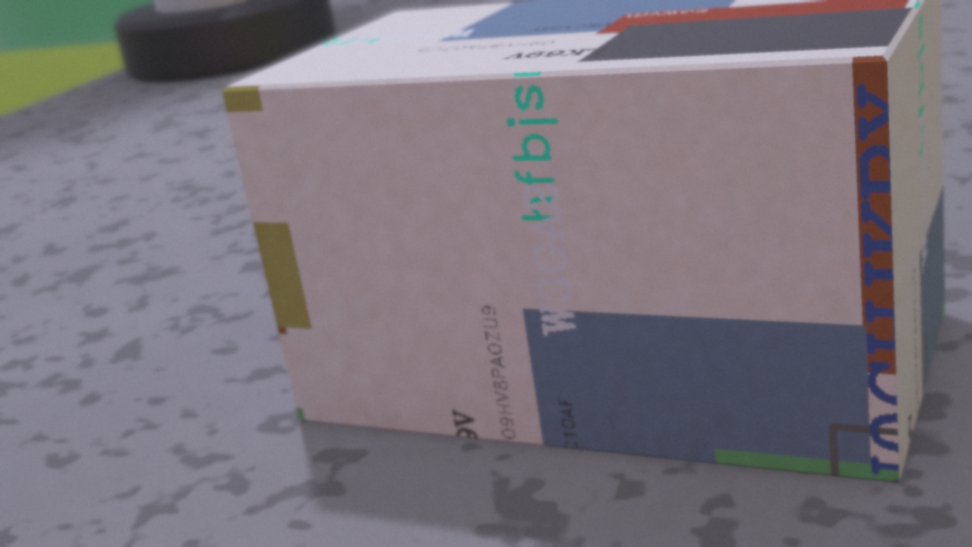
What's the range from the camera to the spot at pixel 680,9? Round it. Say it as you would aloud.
Twenty-four centimetres

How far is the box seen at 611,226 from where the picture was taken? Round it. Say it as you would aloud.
Twenty-one centimetres

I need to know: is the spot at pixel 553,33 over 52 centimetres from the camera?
Nope

